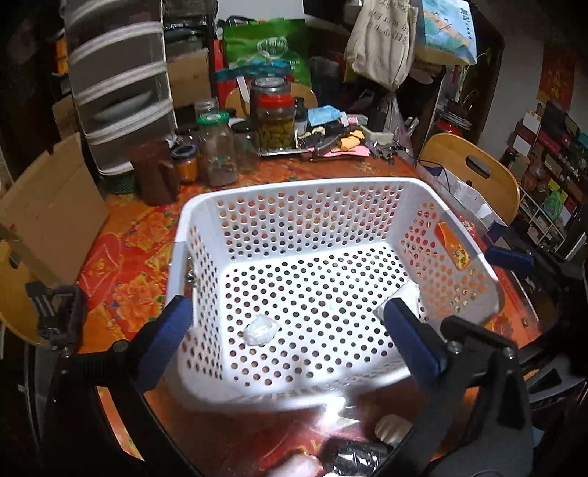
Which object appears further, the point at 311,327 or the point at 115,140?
the point at 115,140

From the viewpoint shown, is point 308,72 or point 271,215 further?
point 308,72

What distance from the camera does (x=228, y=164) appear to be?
1.394ft

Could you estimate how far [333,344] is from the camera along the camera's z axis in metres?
0.233

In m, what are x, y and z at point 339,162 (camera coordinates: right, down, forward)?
(0.127, -0.171, 0.530)

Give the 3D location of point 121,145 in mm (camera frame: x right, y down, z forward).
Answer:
(-362, -187, 364)

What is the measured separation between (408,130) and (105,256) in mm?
1054

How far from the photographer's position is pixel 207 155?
0.399 meters

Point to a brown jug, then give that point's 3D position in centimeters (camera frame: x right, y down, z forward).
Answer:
(154,176), at (-25.2, -10.5, 36.6)

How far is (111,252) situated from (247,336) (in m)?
0.305

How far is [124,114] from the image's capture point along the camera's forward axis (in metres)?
0.346

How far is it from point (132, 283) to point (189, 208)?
0.618ft

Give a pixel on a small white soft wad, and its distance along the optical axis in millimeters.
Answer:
[260,328], 228 millimeters

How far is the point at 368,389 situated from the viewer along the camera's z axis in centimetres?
11.0

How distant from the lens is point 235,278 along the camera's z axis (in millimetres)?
295

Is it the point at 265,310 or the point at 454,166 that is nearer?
the point at 265,310

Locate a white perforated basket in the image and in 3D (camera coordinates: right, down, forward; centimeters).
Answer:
(294, 187), at (0.7, -5.0, 25.3)

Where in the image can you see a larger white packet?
[406,294]

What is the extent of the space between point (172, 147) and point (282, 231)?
1.151 ft

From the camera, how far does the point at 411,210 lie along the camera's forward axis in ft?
0.947

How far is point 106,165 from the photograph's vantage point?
1.265 ft
